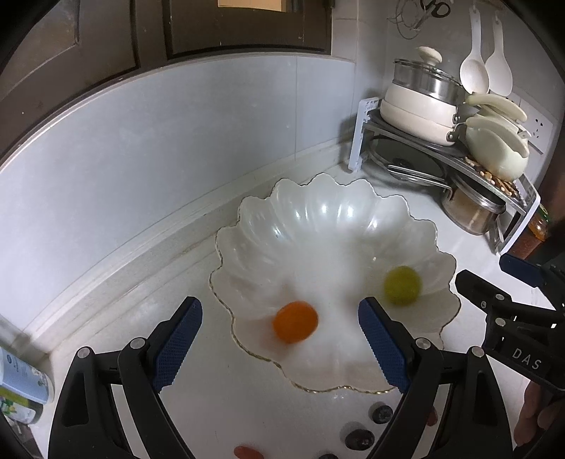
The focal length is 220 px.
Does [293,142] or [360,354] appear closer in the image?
[360,354]

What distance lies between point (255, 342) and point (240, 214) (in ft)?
0.496

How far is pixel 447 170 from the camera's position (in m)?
0.330

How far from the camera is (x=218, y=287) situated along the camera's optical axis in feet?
0.630

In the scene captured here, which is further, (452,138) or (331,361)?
(452,138)

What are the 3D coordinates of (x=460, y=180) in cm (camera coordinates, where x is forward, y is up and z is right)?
(29.4, 11.2, 34.0)

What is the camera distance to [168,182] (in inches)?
9.47

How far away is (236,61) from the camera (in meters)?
0.198

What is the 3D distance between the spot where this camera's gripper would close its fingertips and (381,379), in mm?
119

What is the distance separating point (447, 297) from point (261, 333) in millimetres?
204

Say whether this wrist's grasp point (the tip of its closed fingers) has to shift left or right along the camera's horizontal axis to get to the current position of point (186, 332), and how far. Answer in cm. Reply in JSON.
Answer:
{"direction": "left", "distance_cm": 4.3}

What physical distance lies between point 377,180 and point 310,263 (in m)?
0.285

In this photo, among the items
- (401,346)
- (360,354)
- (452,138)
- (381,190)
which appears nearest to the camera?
(401,346)

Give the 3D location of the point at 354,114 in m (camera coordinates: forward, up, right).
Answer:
(0.432, 0.298, 0.176)

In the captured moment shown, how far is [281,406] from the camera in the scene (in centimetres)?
17.1

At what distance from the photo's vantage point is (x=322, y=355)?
0.643ft

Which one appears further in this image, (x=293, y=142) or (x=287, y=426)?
(x=293, y=142)

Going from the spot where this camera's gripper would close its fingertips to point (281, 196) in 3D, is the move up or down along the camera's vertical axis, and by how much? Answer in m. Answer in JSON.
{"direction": "up", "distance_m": 0.093}

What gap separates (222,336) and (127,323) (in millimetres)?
139

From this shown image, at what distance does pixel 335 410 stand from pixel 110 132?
1.198 feet

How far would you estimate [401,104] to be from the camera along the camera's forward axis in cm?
28.8

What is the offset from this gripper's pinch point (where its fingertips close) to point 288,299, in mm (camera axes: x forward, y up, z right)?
(116, -34, 10)

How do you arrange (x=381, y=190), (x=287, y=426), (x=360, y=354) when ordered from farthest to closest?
(x=381, y=190), (x=360, y=354), (x=287, y=426)

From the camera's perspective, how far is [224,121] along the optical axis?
246 mm

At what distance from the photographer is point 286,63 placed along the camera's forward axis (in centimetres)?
24.4

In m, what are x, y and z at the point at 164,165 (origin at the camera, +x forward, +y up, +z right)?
(0.224, 0.089, -0.139)

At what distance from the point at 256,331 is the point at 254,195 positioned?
0.220m
